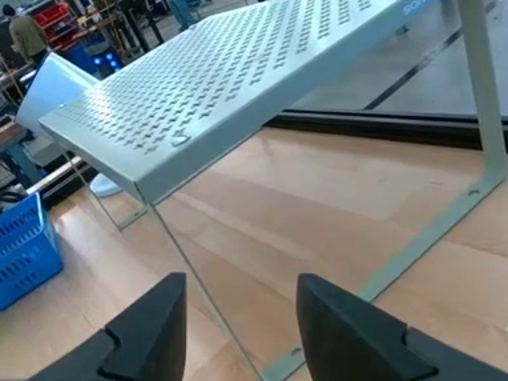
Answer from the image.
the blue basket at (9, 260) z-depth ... 18.2 inches
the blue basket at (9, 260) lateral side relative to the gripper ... Left
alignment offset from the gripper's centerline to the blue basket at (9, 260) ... Left by 8.8 inches, down by 5.9 inches
